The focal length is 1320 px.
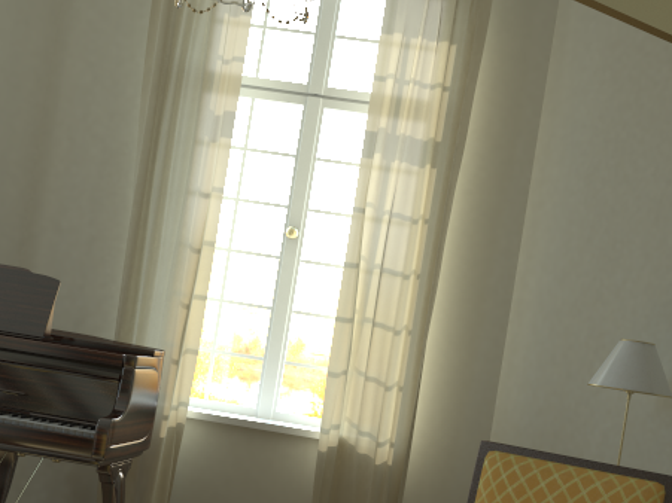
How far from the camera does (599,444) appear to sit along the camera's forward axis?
6.39m

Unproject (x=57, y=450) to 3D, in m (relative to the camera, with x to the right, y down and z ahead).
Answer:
(-1.06, 0.76, 4.97)

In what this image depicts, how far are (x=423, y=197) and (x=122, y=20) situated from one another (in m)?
1.95

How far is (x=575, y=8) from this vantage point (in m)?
7.02

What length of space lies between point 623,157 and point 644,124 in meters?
0.19

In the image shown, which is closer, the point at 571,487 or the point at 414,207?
the point at 571,487

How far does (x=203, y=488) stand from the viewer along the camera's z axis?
7071 millimetres

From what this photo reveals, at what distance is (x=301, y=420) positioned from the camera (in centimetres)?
735

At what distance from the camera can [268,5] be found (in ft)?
24.9

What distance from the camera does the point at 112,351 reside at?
540 cm

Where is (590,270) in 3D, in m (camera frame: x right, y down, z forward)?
(1.27, 0.10, 6.63)

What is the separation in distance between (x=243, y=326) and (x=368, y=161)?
1.23 metres

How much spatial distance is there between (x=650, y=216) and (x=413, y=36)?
158cm

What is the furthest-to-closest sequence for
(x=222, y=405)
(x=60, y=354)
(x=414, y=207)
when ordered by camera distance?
(x=222, y=405), (x=414, y=207), (x=60, y=354)

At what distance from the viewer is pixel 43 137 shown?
24.0 ft

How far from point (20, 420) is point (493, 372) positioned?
2.83 m

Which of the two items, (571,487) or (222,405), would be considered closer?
(571,487)

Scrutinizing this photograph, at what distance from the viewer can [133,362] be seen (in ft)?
17.0

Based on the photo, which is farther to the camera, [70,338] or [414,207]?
[414,207]

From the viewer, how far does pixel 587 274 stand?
261 inches

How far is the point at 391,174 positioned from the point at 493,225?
24.3 inches

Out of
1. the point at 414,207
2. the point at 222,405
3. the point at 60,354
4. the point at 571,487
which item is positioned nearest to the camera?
the point at 571,487

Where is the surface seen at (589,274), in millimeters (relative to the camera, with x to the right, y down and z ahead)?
(1266, 118, 6629)
